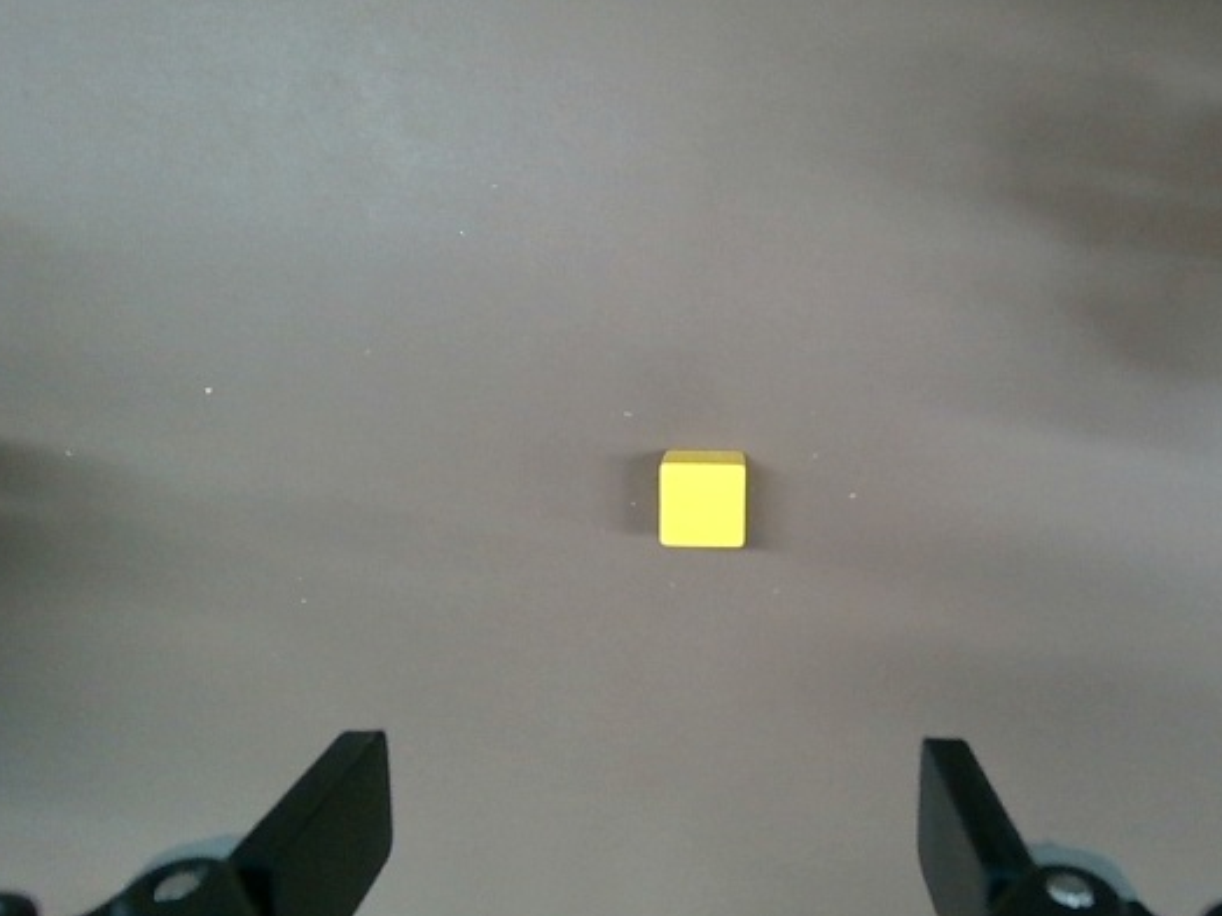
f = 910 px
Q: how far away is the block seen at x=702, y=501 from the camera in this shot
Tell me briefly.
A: Maybe 52.6 cm.
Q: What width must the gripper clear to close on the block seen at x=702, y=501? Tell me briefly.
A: 5.3 cm wide.
